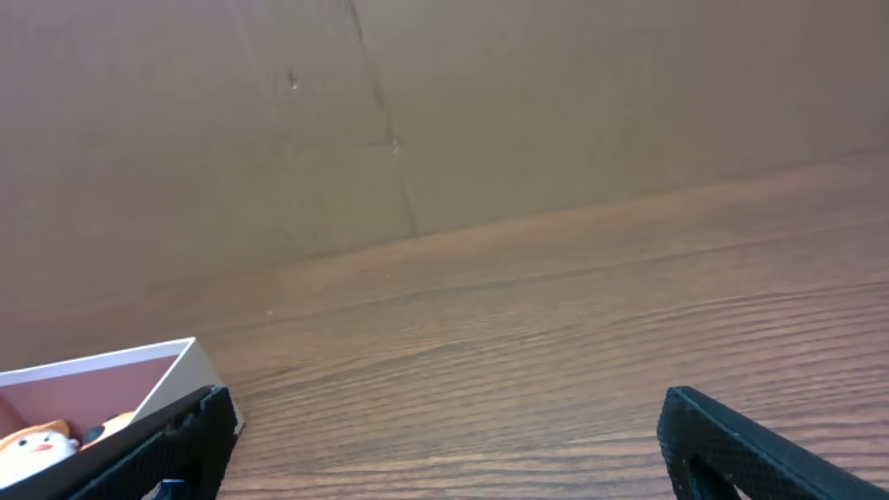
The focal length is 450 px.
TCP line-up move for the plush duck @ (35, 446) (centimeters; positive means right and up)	-31.2, -21.0
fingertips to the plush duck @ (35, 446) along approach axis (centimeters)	17.5
